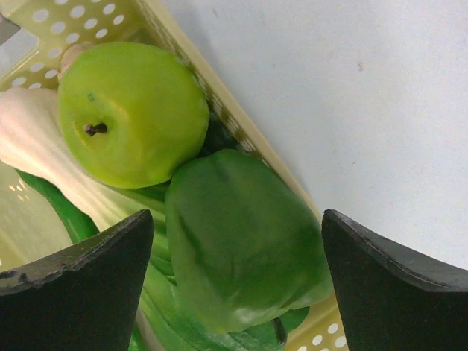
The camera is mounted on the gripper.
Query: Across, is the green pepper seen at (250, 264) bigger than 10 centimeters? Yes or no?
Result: no
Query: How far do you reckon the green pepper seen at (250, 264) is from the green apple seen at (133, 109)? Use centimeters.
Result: As the crow flies, the green pepper seen at (250, 264) to the green apple seen at (133, 109) is 8.6 centimeters.
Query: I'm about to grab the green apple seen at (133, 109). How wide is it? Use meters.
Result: The estimated width of the green apple seen at (133, 109) is 0.075 meters.
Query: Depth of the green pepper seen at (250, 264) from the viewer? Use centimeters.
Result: The camera is separated from the green pepper seen at (250, 264) by 13.4 centimeters.
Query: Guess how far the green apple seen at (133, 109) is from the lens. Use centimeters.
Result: The range from the camera to the green apple seen at (133, 109) is 14.6 centimeters.
